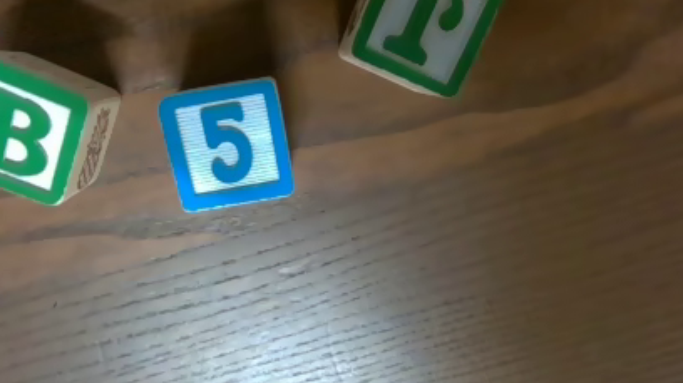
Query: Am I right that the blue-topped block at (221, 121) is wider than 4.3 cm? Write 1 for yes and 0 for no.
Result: 0
